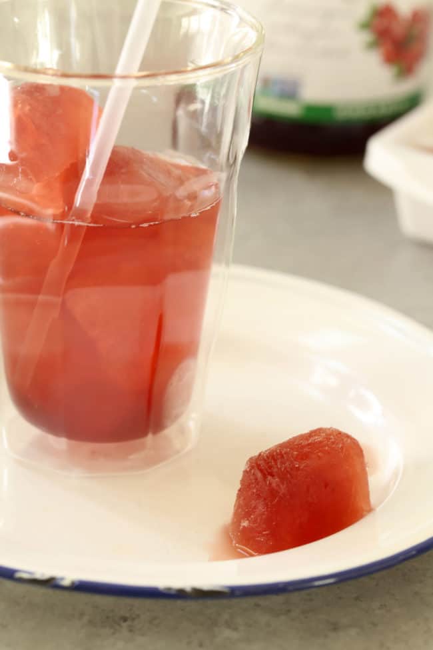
The watermelon ice cube located at (300, 492): how long?

From one end to the other, the watermelon ice cube located at (300, 492) is roughly 4.3 centimeters.

depth of the watermelon ice cube located at (300, 492)

The watermelon ice cube located at (300, 492) has a depth from the camera of 42.5 centimeters.

